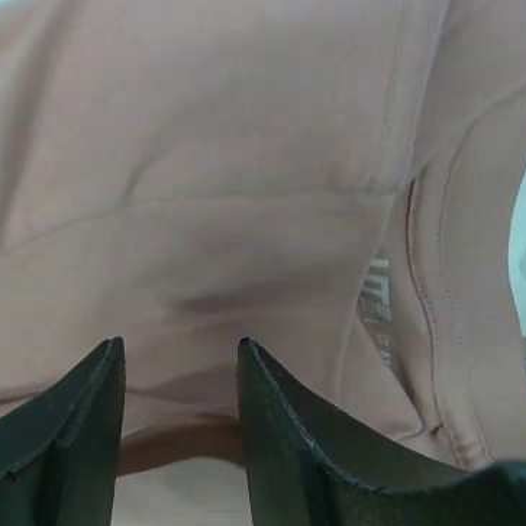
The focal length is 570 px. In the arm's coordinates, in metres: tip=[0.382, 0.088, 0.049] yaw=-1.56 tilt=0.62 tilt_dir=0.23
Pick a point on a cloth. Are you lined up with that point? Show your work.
Cloth: pixel (170, 149)
Where the gripper would land if lowered vertically: (192, 322)
Error right in the picture ≈ -0.002 m
Error up in the picture ≈ 0.052 m
Picture right, in the arm's axes = (cos(yaw), sin(yaw)) = (cos(-1.56), sin(-1.56)) = (0.011, -1.000)
Picture up, in the arm's axes = (-sin(yaw), cos(yaw)) = (1.000, 0.011)
Move = error right × picture right + error up × picture up = -0.002 × (0.011, -1.000) + 0.052 × (1.000, 0.011) = (0.052, 0.003) m
New position = tip + move = (0.382, 0.088) + (0.052, 0.003) = (0.434, 0.091) m
Length of the move = √(0.052² + 0.003²) = 0.052 m
Lined up (within 0.02 m)? 0.052 ≥ 0.02, so no
